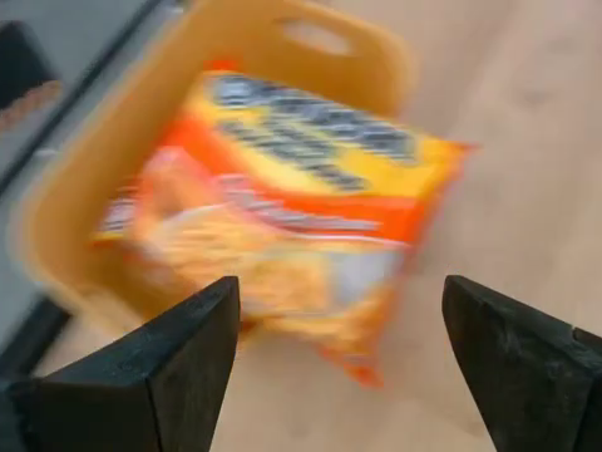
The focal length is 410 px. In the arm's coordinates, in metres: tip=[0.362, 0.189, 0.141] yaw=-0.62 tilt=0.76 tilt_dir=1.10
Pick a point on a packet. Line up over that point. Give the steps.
Packet: at (291, 187)
Where the gripper would land: (353, 333)
Gap right in the image ≈ -0.023 m
Gap up in the image ≈ 0.058 m
Image right, in the arm's axes = (cos(yaw), sin(yaw)) = (cos(-0.62), sin(-0.62)) = (0.814, -0.581)
Image up, in the arm's axes = (-sin(yaw), cos(yaw)) = (0.581, 0.814)
Move = gap right × image right + gap up × image up = -0.023 × (0.814, -0.581) + 0.058 × (0.581, 0.814) = (0.015, 0.061) m
Target = tip + move = (0.362, 0.189) + (0.015, 0.061) = (0.377, 0.250) m
Distance to move = √(0.015² + 0.061²) = 0.063 m
Lined up to begin with (within 0.02 m)? 0.063 ≥ 0.02, so no
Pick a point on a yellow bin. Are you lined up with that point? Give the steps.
Yellow bin: at (230, 29)
Where the gripper would land: (353, 333)
Gap right in the image ≈ -0.069 m
Gap up in the image ≈ 0.189 m
Image right, in the arm's axes = (cos(yaw), sin(yaw)) = (cos(-0.62), sin(-0.62)) = (0.814, -0.581)
Image up, in the arm's axes = (-sin(yaw), cos(yaw)) = (0.581, 0.814)
Move = gap right × image right + gap up × image up = -0.069 × (0.814, -0.581) + 0.189 × (0.581, 0.814) = (0.054, 0.194) m
Target = tip + move = (0.362, 0.189) + (0.054, 0.194) = (0.416, 0.383) m
Distance to move = √(0.054² + 0.194²) = 0.201 m
Lined up (within 0.02 m)? 0.201 ≥ 0.02, so no
